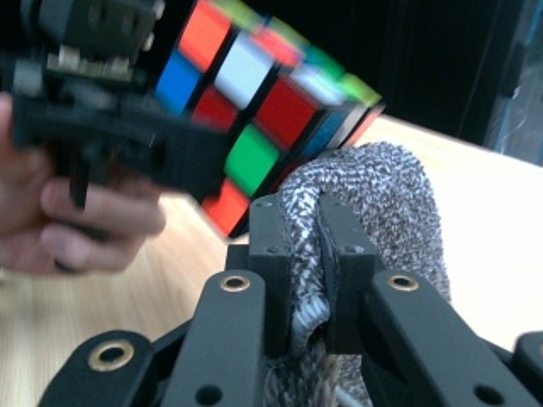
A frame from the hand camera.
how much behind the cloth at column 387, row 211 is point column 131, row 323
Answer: 0.130 metres.
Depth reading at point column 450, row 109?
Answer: 1.334 metres.
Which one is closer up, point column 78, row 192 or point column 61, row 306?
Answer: Point column 78, row 192.
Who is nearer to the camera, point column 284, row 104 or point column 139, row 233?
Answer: Point column 284, row 104.
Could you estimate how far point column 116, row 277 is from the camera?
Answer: 0.297 metres.
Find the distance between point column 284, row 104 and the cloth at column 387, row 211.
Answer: 0.053 metres.
